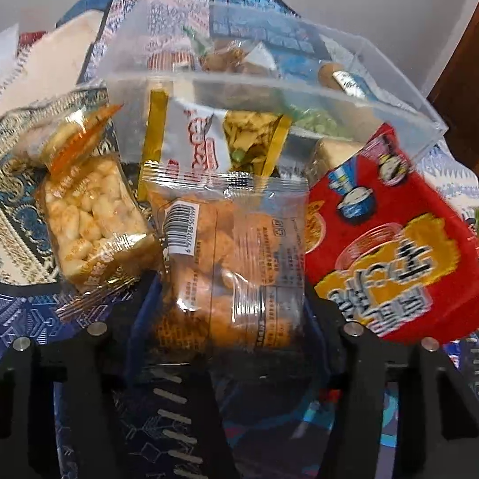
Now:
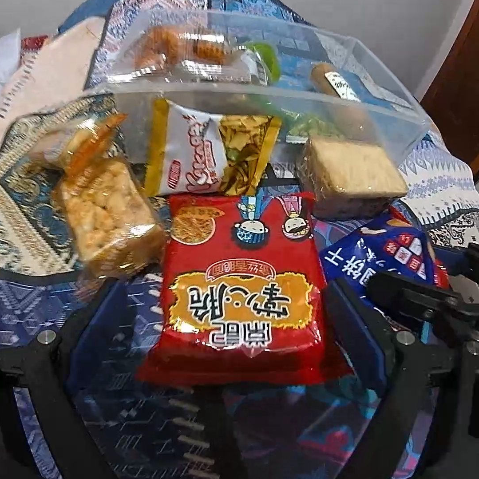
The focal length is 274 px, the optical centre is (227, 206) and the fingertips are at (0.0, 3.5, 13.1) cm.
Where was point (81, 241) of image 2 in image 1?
[63, 252]
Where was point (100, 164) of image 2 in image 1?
[88, 162]
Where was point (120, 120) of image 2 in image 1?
[111, 113]
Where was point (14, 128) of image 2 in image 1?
[3, 123]
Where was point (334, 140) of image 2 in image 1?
[345, 144]
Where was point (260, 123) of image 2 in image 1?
[269, 121]
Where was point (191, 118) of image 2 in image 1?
[193, 113]
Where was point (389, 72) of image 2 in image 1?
[401, 73]
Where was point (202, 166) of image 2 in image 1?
[202, 168]
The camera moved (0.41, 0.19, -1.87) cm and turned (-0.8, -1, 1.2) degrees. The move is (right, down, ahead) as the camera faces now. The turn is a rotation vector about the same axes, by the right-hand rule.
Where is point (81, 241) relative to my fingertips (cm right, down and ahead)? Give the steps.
In image 1: (63, 252)
Lens distortion: too large to triangulate
Estimated depth ≈ 12.2 cm
Right of the camera ≈ -7.3 cm
Down from the camera ≈ 1.8 cm
From the fingertips = (right, down, depth) - fingertips = (-7.3, 1.8, 12.2) - (0.0, 3.5, 13.1) = (-7.3, -1.7, -0.9) cm
If I closed now, would that point be between the fingertips? no
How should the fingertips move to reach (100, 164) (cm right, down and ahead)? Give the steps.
In image 1: (88, 162)
Lens distortion: too large to triangulate
Estimated depth ≈ 15.4 cm
Right of the camera ≈ -7.8 cm
Down from the camera ≈ -2.6 cm
From the fingertips = (right, down, depth) - fingertips = (-7.8, -2.6, 15.4) - (0.0, 3.5, 13.1) = (-7.8, -6.1, 2.3) cm
If I closed now, would that point be between the fingertips? no
